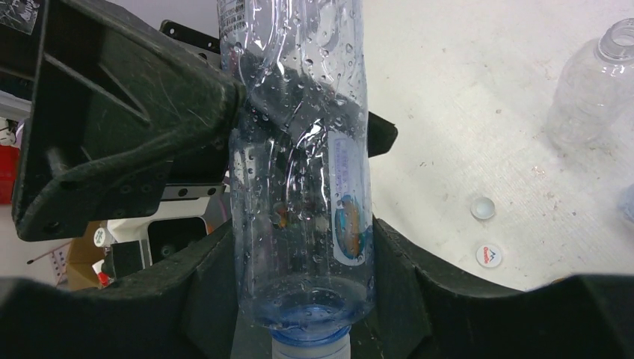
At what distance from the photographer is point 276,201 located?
0.106 m

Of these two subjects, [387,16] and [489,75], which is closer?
[489,75]

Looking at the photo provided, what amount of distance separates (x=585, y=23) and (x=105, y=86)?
57.4 centimetres

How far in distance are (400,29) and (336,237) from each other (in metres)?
0.559

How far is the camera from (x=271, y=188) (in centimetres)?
10.6

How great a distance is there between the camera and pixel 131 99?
0.103 meters

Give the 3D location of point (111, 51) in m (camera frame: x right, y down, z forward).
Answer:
(-0.066, -0.041, 0.105)

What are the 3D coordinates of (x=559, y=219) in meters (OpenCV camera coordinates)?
(0.313, 0.051, 0.409)

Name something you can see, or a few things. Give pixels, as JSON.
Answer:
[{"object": "open clear bottle", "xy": [599, 81]}]

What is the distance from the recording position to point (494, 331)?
0.164 feet

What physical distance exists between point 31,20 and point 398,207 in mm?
463

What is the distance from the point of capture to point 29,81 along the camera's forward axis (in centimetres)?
19.5

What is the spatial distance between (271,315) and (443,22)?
22.48 inches

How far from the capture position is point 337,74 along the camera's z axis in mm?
110

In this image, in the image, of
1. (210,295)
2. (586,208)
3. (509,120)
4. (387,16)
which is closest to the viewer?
(210,295)

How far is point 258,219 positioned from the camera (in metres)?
0.108

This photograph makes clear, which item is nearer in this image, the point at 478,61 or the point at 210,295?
the point at 210,295

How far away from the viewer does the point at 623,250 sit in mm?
375
